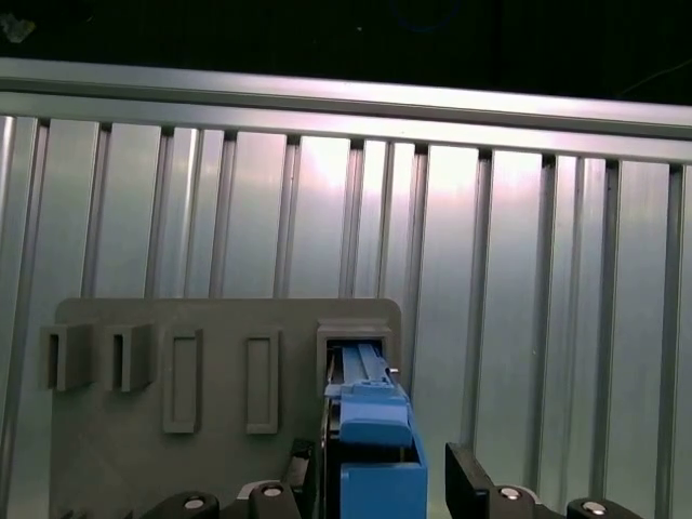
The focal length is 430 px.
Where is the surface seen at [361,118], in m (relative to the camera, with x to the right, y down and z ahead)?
(0.009, -0.090, 0.263)

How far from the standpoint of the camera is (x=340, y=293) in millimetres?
260

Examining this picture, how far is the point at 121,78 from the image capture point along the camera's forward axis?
0.26 m

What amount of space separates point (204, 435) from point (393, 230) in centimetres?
16.4

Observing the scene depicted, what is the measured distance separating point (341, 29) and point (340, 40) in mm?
30

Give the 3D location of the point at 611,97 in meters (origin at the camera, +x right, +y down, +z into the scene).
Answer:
(0.669, -0.422, 1.068)

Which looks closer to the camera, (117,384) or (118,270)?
(117,384)

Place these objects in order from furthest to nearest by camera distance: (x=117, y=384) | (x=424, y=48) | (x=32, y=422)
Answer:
(x=424, y=48) > (x=32, y=422) > (x=117, y=384)

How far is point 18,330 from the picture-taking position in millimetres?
259

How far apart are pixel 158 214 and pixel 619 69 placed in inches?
48.68

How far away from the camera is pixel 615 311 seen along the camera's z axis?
0.26 m

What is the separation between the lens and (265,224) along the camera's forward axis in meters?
0.26

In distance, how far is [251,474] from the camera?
0.25 m

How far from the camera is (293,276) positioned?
0.26 metres

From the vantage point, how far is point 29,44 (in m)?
1.11

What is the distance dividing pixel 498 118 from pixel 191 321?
0.736ft

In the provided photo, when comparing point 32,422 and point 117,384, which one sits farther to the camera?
point 32,422

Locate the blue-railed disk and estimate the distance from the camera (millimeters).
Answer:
(373, 433), 101 millimeters
